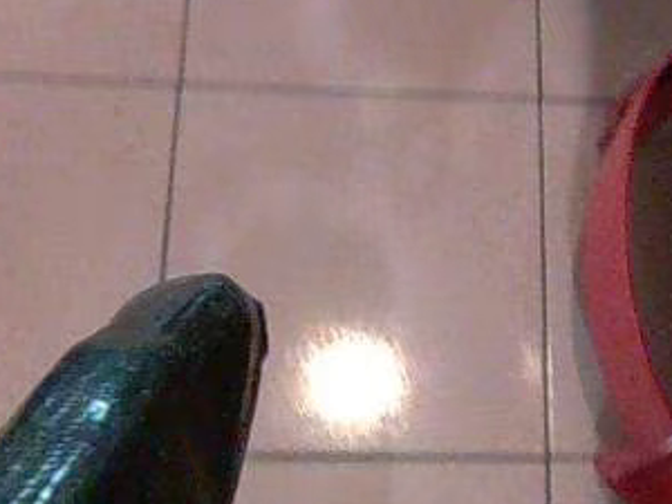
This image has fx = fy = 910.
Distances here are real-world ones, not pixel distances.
(1) Find the distance between the point at column 605, row 502 and the point at column 178, row 296. Tell me briefly.
Solution: Around 64.3 centimeters.
(2) If you measured from the camera, would the point at column 178, row 296 or the point at column 605, row 502 be closer? Answer in a sentence.
Solution: It's the point at column 178, row 296.
(3) Give an estimate of the distance between the point at column 576, row 440 and the point at column 422, row 14. Tell me briefly.
Solution: Estimated: 37.3 centimeters.
